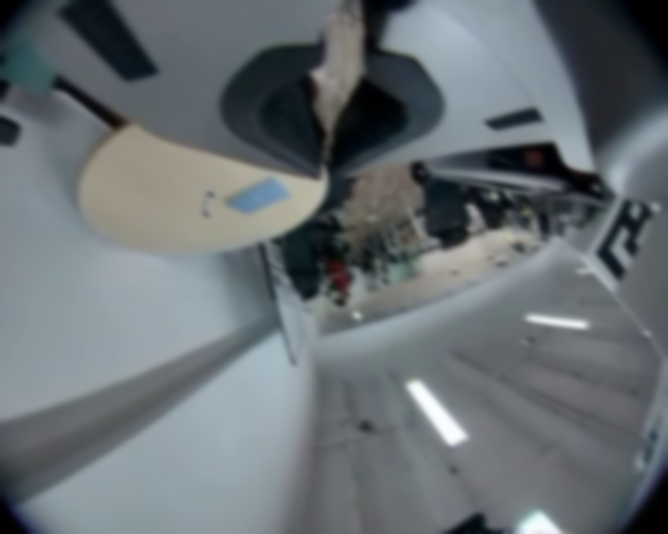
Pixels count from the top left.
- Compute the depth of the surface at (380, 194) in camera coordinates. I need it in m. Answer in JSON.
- {"estimate_m": 2.72}
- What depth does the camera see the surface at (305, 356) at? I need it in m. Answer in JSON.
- {"estimate_m": 2.96}
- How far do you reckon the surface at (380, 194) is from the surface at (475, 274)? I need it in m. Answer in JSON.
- {"estimate_m": 4.51}
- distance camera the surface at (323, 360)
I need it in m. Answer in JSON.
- {"estimate_m": 3.48}
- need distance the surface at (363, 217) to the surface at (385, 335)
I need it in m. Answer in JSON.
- {"estimate_m": 2.51}
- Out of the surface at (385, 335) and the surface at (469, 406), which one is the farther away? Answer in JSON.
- {"estimate": "surface at (385, 335)"}
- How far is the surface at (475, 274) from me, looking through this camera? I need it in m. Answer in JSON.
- {"estimate_m": 4.81}
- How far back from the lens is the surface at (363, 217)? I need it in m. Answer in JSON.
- {"estimate_m": 3.62}
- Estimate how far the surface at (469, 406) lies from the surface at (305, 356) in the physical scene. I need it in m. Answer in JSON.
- {"estimate_m": 2.72}
